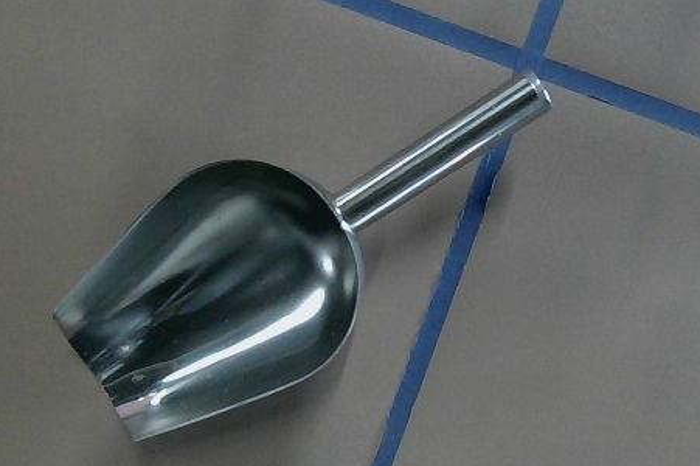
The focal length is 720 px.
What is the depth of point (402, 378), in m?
0.338
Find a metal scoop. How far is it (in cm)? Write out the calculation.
Position in the image: (214, 289)
Edge pixels: (96, 378), (538, 81)
Apparent size = √((538 - 96)² + (378 - 81)²) = 533 px
Physical size ≈ 22.9 cm
Depth = focal length × physical size / apparent size = 720 × 22.9 / 533 = 30.9 cm
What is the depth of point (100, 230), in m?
0.334
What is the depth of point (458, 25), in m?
0.327
